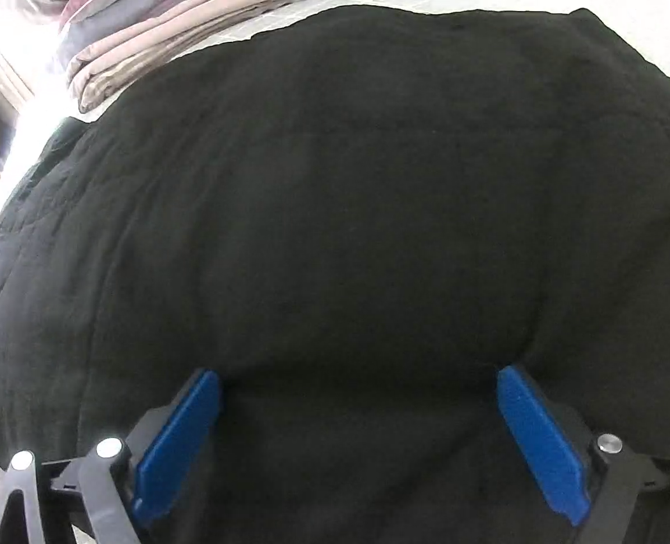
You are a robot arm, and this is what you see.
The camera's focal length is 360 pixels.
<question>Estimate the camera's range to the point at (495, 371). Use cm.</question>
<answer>10 centimeters</answer>
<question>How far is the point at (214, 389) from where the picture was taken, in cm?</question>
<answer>11 centimeters</answer>
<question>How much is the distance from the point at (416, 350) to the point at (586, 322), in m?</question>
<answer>0.06 meters</answer>
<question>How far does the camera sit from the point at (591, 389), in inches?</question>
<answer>4 inches</answer>
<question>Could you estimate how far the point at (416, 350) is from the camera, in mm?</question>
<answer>108 millimeters</answer>
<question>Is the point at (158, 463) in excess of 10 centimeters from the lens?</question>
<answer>no</answer>
